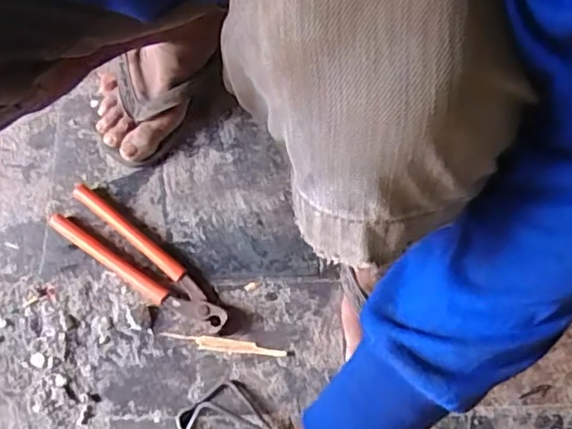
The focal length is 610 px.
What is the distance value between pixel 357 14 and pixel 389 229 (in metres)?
0.088

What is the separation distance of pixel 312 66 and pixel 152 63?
508mm

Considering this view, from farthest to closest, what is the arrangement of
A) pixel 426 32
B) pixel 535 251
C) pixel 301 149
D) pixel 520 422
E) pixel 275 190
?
pixel 275 190 > pixel 520 422 > pixel 535 251 > pixel 301 149 > pixel 426 32

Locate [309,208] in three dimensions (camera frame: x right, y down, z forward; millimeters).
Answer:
(10, -3, 259)

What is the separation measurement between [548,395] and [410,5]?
534 mm

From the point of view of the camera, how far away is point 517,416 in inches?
23.82

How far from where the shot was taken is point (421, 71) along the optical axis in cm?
19.6

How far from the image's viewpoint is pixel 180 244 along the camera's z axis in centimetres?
66.9

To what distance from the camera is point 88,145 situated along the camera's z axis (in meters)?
0.720

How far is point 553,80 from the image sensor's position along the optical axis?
0.212m

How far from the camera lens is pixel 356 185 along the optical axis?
0.226 meters

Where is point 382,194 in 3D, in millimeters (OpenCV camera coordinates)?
(36, -7, 230)

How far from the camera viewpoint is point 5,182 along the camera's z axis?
2.321 feet

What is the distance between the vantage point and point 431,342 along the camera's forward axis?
29.2 cm

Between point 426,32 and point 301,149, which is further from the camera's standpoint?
point 301,149

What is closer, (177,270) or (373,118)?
(373,118)

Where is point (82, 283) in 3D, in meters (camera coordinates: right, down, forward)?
(-0.218, 0.074, 0.657)

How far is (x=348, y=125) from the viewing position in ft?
0.684

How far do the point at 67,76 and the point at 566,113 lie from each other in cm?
35.7

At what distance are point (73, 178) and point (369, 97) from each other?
0.566m

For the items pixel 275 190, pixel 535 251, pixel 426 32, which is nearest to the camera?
pixel 426 32

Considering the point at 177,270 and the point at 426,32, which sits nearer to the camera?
the point at 426,32

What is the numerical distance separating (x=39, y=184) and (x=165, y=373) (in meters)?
0.266
